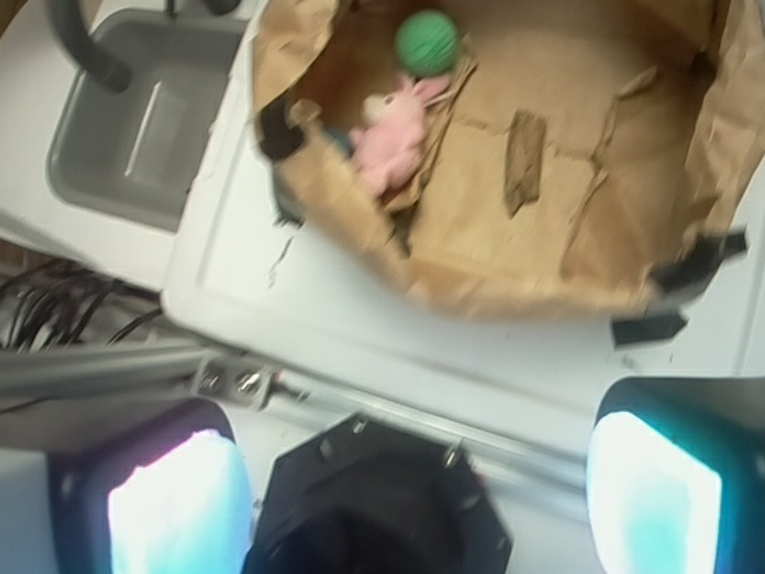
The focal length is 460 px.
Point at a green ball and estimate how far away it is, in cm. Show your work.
Location: (429, 34)
Edge pixels: (427, 10), (427, 76)
Apparent size = 76 − 10 = 66 px
Physical size ≈ 3.9 cm
Depth = focal length × physical size / apparent size = 460 × 3.9 / 66 = 27.2 cm
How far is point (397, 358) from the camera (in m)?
0.298
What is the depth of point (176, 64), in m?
0.377
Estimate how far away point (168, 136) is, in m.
0.372
